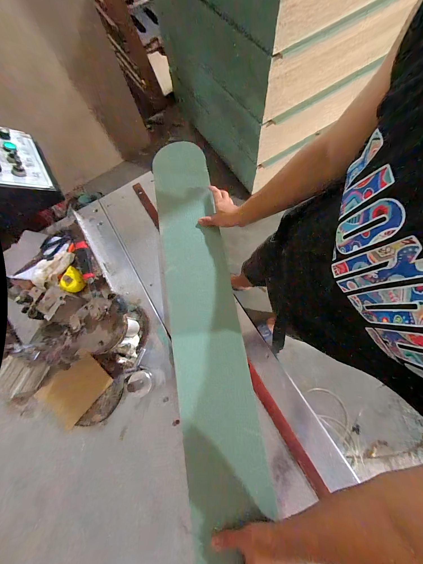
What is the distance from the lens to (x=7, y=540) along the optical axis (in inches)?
20.84

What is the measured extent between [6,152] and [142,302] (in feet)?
1.905

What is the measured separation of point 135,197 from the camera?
78.1cm

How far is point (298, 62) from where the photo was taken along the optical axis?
0.891 metres

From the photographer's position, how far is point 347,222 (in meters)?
0.249

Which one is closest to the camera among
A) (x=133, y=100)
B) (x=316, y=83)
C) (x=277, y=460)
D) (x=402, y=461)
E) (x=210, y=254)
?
(x=277, y=460)

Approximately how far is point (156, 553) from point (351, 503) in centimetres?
47.4

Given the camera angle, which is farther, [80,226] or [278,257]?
[80,226]

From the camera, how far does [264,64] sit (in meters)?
0.879

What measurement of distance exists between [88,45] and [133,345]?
180.6 cm

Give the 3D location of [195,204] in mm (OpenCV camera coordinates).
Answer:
(-53, -259, 724)

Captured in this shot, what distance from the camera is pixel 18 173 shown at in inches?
23.44

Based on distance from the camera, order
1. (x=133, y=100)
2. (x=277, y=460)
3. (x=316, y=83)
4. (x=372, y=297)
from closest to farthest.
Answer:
1. (x=372, y=297)
2. (x=277, y=460)
3. (x=316, y=83)
4. (x=133, y=100)

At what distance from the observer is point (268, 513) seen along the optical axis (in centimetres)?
48.1

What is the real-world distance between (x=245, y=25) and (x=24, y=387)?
1289 mm

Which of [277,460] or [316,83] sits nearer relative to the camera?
[277,460]

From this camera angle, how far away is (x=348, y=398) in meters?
1.328

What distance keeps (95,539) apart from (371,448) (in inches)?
53.35

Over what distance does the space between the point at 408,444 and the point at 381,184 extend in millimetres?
1650

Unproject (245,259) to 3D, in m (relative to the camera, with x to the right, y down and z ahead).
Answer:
(0.106, -0.071, 0.670)

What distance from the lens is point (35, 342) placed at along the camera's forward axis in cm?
57.8

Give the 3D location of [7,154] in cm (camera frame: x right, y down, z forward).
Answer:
(-58.4, -36.4, 62.2)

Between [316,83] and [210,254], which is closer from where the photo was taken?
[210,254]
